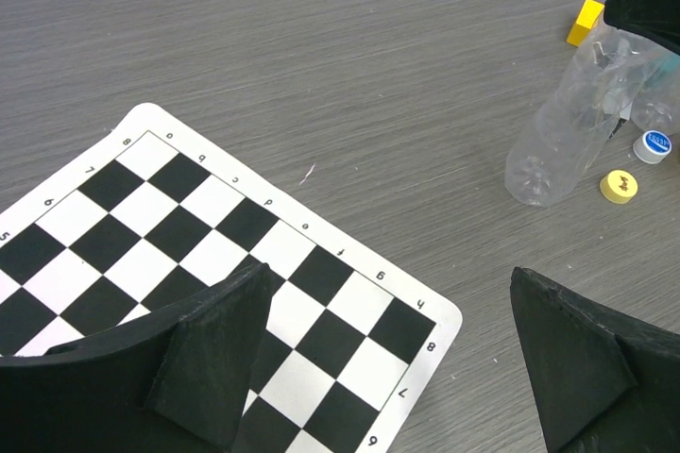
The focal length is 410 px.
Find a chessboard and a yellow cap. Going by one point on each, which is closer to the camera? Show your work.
Chessboard: pixel (154, 216), depth ≈ 32.0 cm
Yellow cap: pixel (619, 184), depth ≈ 36.8 cm
Depths: 32.0 < 36.8
Closer: chessboard
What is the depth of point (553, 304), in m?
0.110
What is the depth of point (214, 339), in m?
0.103
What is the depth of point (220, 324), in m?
0.106
